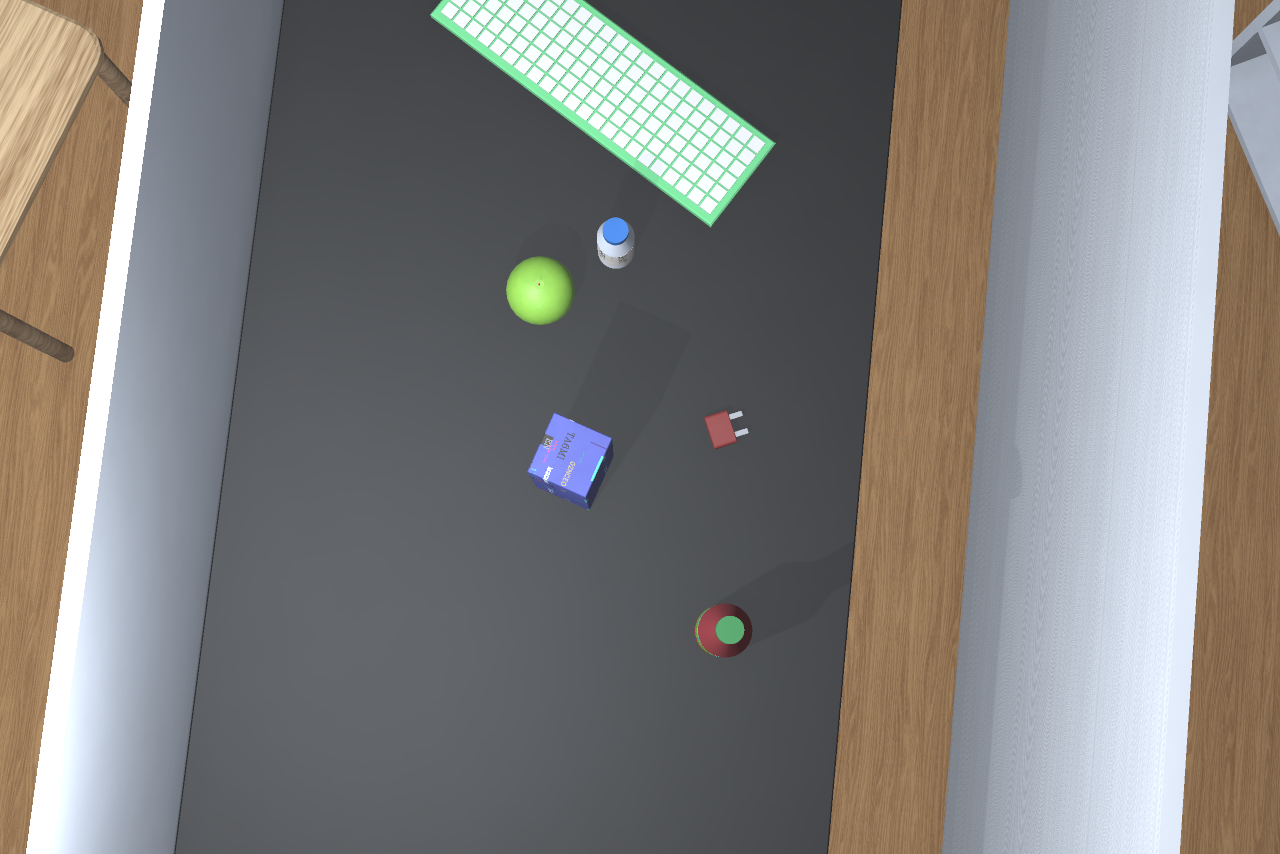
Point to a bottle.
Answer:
[615,243]

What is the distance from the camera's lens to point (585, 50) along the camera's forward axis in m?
2.221

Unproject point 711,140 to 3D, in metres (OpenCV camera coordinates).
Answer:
(0.087, -0.349, 2.209)

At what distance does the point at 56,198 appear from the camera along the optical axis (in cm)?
290.3

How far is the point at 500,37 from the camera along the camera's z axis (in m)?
2.219

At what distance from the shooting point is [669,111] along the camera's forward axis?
2.210 m

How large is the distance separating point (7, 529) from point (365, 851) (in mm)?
1039

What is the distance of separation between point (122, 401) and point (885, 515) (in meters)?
1.431

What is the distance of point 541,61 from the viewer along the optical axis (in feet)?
7.271

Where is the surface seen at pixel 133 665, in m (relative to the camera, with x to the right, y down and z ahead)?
(-0.523, 0.246, 1.872)

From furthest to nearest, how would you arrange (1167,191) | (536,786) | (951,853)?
(951,853) → (536,786) → (1167,191)

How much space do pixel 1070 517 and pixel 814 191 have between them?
0.501 metres

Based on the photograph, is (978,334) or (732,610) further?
(978,334)

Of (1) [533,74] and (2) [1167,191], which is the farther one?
(1) [533,74]

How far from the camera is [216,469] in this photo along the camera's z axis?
2148 millimetres

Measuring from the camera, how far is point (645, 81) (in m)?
2.214

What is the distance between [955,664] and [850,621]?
0.578 feet

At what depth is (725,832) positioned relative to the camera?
6.978 ft
